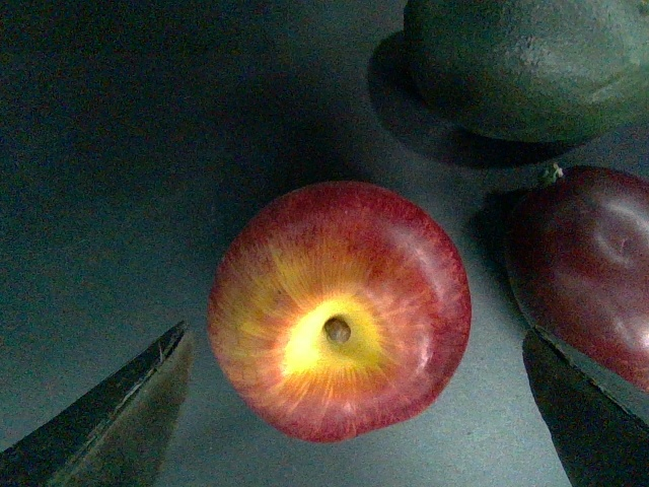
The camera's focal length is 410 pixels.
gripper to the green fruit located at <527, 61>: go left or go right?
For the green fruit located at <527, 61>, it's right.
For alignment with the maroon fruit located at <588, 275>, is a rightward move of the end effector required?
Yes.
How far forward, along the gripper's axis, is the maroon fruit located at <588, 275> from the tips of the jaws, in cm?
Close to 2.7 cm.
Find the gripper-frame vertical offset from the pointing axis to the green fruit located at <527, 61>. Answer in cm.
Go 5.9 cm up.
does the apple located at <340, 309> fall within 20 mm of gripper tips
Yes.
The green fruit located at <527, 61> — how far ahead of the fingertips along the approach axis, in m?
Looks like 0.048 m.
